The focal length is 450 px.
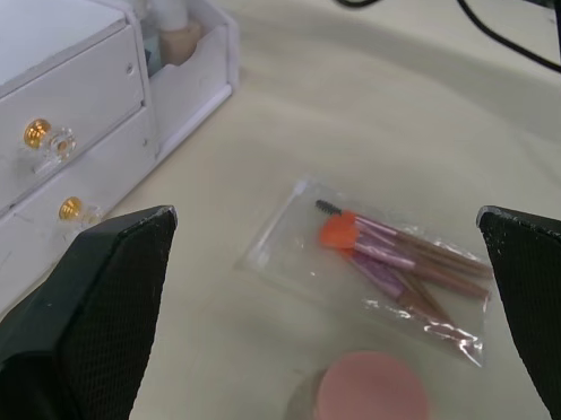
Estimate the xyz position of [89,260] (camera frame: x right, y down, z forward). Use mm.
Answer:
(-29, 8, 69)

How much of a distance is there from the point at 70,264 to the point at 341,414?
19.4cm

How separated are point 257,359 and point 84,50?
18.9 centimetres

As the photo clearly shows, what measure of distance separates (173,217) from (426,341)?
20.7 cm

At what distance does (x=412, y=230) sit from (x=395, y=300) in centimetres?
6.3

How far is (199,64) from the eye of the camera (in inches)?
13.52

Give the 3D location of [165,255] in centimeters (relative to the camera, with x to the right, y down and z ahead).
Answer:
(-2.5, 1.0, 9.7)

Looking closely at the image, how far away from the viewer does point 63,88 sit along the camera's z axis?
216mm

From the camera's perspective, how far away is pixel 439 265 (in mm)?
297

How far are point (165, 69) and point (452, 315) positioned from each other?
25.0cm

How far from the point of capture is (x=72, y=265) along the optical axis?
2.66 inches

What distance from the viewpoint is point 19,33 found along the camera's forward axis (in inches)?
8.57

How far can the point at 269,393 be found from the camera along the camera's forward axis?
24.2 cm

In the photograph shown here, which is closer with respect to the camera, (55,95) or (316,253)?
(55,95)

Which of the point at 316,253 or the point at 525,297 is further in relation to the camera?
the point at 316,253

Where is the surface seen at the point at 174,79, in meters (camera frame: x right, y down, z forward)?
(-0.076, -0.094, 0.316)

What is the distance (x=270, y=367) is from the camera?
251 millimetres

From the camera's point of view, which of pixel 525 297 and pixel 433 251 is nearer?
pixel 525 297

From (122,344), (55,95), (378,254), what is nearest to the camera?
(122,344)

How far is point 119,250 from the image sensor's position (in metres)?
0.072

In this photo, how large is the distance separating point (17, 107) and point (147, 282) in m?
0.161

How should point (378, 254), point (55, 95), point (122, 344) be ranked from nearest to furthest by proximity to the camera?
1. point (122, 344)
2. point (55, 95)
3. point (378, 254)

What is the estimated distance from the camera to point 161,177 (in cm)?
34.1
